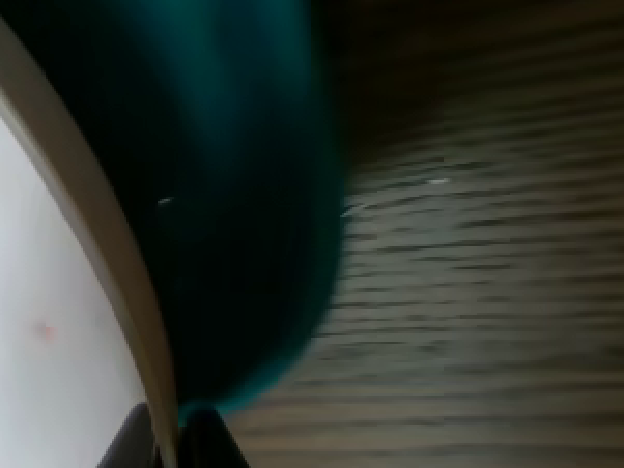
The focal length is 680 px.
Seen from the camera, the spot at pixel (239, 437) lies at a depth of 136 millimeters.
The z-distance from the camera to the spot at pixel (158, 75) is 85 millimeters.
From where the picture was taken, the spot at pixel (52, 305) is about 96 millimeters away.
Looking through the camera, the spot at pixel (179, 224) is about 99 millimeters away.
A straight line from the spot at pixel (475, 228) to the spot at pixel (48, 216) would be 60 millimeters long.
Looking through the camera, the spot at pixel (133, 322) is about 91 millimeters away.
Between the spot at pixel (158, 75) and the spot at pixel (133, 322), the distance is 34 millimeters.
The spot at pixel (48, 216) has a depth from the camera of 89 millimeters.
